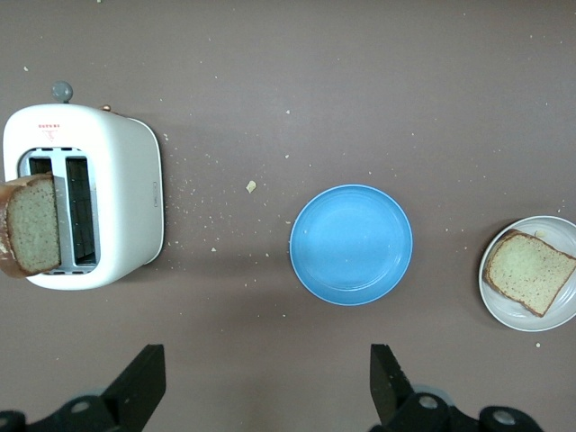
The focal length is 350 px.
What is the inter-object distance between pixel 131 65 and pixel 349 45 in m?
0.341

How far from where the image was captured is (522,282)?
0.578 m

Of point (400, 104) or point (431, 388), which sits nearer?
point (400, 104)

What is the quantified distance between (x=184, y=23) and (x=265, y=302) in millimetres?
462

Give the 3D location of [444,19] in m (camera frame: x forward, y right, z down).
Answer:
(0.540, 0.240, -0.314)

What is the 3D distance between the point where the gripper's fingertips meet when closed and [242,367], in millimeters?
492

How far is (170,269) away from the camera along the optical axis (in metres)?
0.582

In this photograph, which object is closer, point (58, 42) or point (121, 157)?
point (121, 157)

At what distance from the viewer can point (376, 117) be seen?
55.8 centimetres

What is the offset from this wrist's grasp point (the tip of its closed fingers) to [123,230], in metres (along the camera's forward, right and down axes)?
(0.261, -0.194, -0.049)

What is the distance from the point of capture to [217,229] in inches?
22.65

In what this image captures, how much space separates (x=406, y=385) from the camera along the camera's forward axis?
11.5 cm

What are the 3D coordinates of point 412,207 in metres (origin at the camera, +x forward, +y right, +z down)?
(0.580, 0.203, -0.021)

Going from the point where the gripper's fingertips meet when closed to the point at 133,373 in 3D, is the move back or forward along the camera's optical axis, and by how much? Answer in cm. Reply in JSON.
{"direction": "back", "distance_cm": 4.1}

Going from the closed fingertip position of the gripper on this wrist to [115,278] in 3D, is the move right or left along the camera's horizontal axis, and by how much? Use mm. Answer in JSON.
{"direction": "left", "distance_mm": 208}

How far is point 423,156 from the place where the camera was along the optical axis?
1.866 ft

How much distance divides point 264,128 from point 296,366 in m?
0.411

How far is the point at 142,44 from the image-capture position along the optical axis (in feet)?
1.753

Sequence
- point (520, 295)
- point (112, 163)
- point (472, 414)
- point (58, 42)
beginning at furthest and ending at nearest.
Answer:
point (472, 414) > point (520, 295) > point (58, 42) > point (112, 163)

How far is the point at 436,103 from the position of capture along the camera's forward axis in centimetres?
55.8

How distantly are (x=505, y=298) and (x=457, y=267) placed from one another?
0.096 meters

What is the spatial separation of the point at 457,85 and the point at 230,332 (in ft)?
1.819

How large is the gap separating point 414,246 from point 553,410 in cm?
40.9

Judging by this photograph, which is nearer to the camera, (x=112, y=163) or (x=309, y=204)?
(x=112, y=163)

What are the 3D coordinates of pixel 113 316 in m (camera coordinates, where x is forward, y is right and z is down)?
(0.591, -0.302, 0.164)

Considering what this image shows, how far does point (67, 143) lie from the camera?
39.6 cm

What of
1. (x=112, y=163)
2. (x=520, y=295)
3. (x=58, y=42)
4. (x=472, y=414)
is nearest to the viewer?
(x=112, y=163)
